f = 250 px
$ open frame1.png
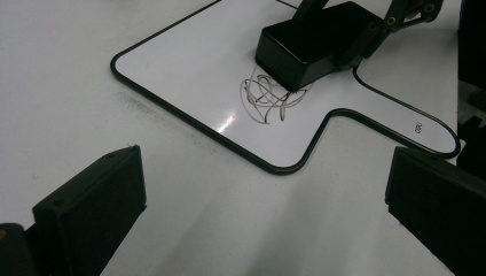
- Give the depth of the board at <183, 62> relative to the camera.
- about 198 millimetres
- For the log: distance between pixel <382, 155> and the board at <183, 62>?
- about 163 millimetres
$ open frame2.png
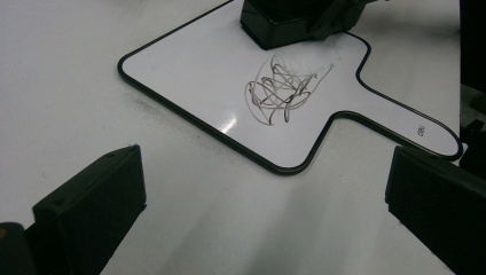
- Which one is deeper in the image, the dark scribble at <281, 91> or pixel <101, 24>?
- pixel <101, 24>
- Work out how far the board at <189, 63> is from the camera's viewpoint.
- about 202 millimetres
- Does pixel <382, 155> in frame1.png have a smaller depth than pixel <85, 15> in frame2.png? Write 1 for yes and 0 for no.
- 1
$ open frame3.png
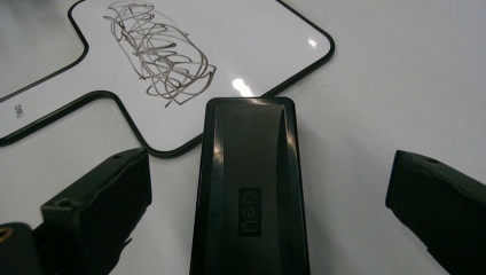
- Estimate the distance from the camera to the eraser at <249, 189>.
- about 114 millimetres
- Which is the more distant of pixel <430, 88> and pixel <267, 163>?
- pixel <430, 88>
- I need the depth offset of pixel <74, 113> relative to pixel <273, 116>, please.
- about 50 millimetres
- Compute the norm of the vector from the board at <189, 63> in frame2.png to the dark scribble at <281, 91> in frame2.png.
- about 78 millimetres
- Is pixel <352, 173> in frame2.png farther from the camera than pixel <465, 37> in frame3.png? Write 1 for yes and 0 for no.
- 0
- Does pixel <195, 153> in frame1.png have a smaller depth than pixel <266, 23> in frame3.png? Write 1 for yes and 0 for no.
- 1
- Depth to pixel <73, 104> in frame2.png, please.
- about 167 millimetres
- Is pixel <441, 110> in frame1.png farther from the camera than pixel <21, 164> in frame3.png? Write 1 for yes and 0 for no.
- 1
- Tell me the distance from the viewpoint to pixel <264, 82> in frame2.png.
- about 200 millimetres
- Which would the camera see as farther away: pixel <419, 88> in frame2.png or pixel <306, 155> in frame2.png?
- pixel <419, 88> in frame2.png
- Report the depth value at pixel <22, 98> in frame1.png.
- about 162 millimetres
